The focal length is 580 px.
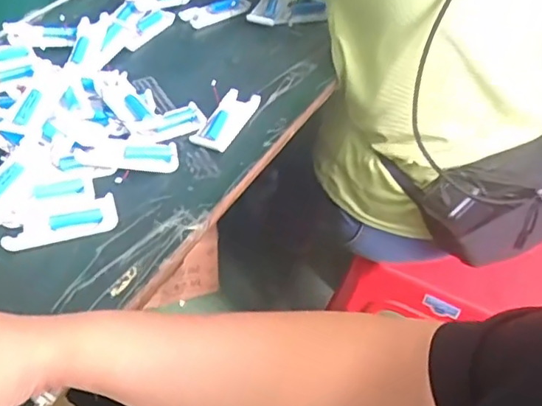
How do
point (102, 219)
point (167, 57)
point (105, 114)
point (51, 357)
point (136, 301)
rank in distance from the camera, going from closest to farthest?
point (51, 357) → point (136, 301) → point (102, 219) → point (105, 114) → point (167, 57)

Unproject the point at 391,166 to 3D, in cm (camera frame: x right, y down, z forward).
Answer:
(15.3, -4.6, 75.3)

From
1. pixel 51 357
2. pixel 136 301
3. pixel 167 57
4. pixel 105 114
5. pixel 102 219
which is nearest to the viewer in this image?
pixel 51 357

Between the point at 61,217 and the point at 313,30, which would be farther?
the point at 313,30

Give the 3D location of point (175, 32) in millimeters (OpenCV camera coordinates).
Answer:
(-136, -241, 801)

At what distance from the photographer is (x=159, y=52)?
0.777m

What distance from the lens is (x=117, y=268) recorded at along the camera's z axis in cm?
50.0

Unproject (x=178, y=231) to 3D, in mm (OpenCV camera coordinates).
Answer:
(-87, 26, 535)

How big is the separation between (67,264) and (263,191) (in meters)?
1.056

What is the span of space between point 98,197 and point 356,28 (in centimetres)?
36.4

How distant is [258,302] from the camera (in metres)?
1.418

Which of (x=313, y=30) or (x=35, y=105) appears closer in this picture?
(x=35, y=105)

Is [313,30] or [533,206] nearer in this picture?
[533,206]

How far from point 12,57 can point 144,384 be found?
484mm

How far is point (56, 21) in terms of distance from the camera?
0.748m

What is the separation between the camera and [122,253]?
509mm

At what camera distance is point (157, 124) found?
61.2 cm

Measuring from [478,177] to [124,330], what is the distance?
480mm

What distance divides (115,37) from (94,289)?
39.8cm

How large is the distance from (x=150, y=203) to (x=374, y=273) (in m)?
0.451

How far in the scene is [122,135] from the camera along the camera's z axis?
2.002 ft

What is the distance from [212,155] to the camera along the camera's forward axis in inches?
23.94

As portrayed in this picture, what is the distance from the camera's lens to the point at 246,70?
764 mm
